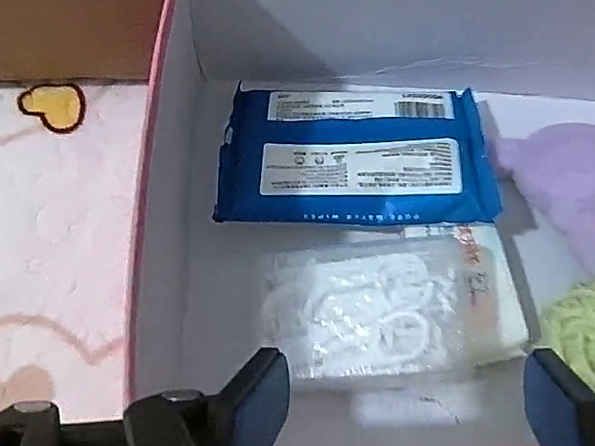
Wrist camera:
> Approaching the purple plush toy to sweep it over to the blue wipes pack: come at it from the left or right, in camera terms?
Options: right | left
right
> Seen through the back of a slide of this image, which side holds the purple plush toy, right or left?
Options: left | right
left
